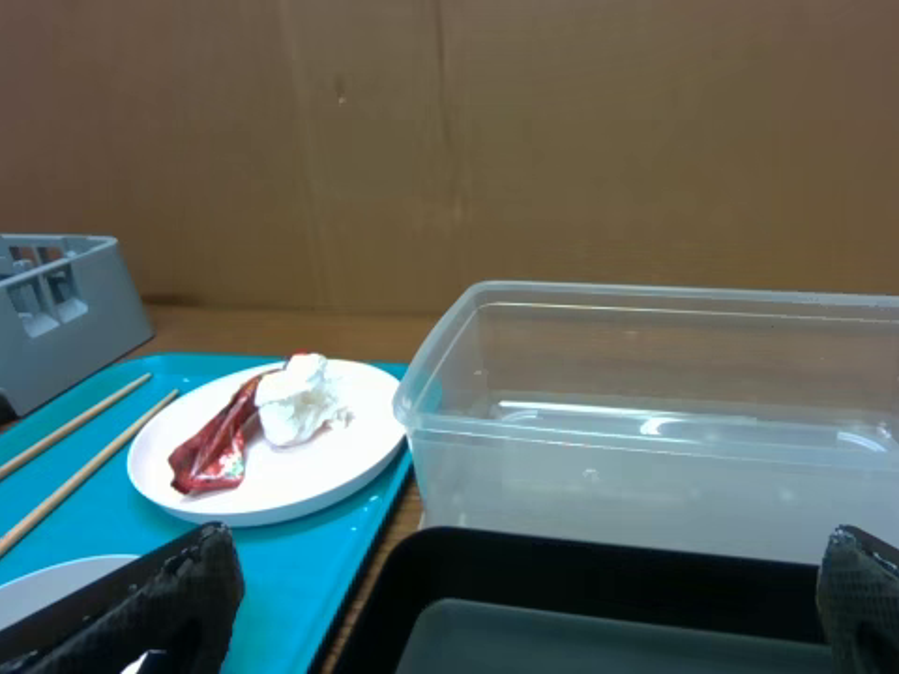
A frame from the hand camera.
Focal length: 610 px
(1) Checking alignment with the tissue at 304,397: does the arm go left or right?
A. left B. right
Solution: A.
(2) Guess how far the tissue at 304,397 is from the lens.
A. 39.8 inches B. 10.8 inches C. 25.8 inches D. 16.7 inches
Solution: D.
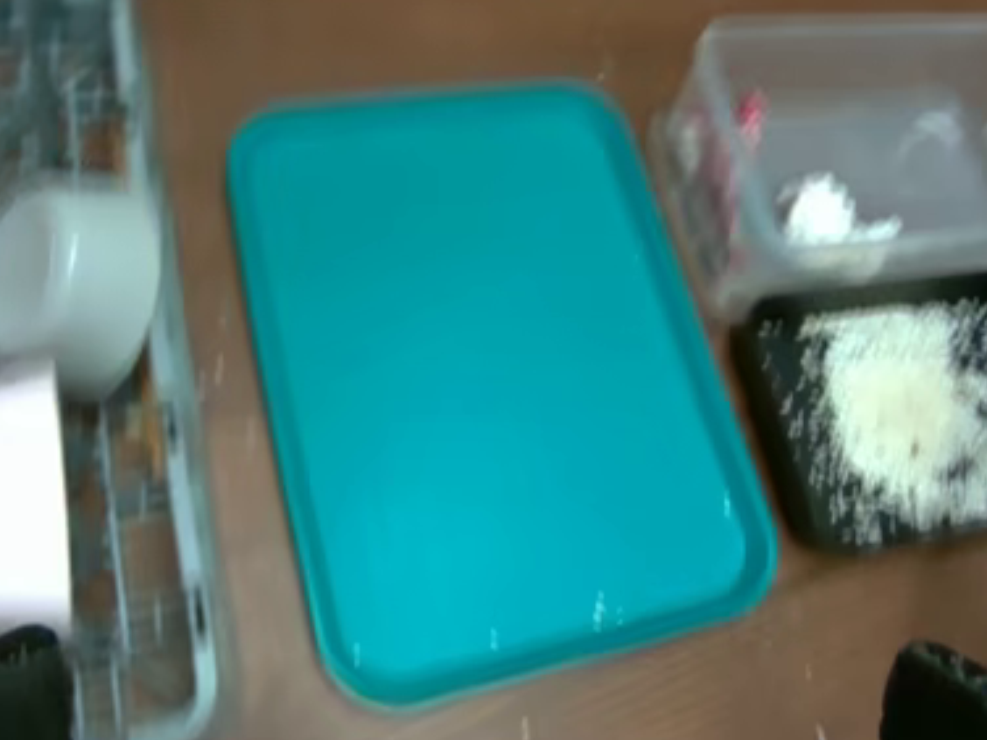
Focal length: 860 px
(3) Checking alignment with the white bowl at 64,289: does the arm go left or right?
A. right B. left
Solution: B.
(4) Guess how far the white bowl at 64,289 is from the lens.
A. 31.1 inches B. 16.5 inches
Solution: B.
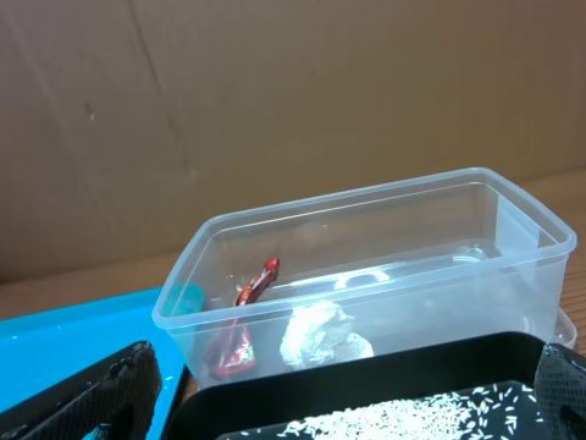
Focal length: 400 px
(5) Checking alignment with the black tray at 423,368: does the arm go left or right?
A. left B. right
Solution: B.
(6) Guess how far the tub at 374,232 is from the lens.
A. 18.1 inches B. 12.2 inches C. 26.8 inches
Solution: A.
